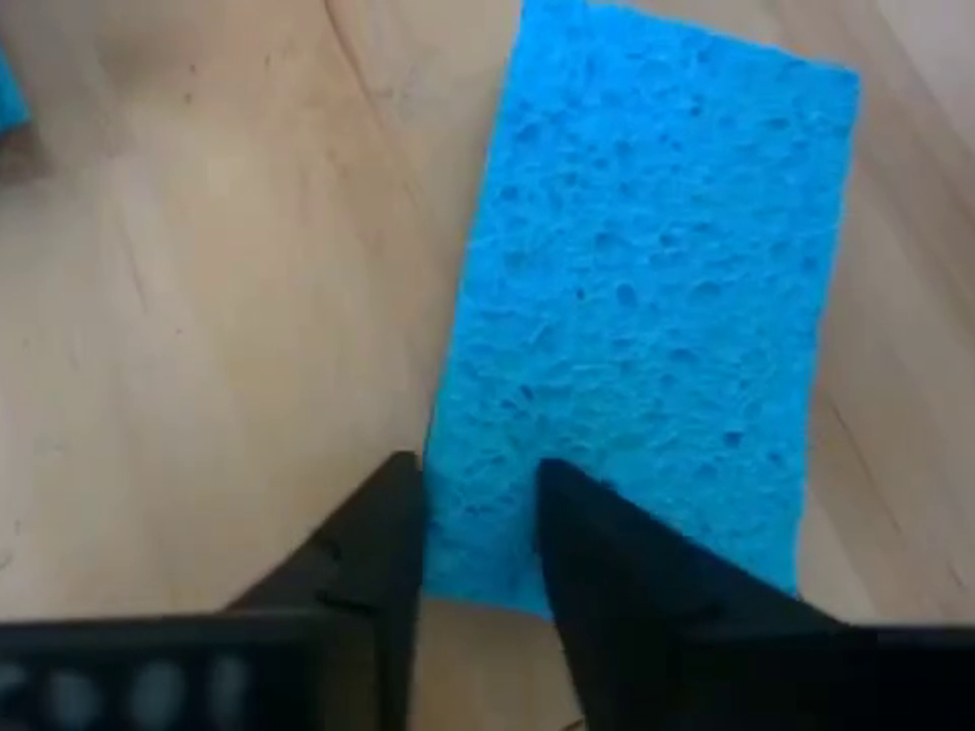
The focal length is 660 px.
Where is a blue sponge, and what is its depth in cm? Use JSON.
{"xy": [632, 362], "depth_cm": 10.4}
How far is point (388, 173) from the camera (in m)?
0.122
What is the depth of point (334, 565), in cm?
6.9
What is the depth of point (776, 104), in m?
0.112
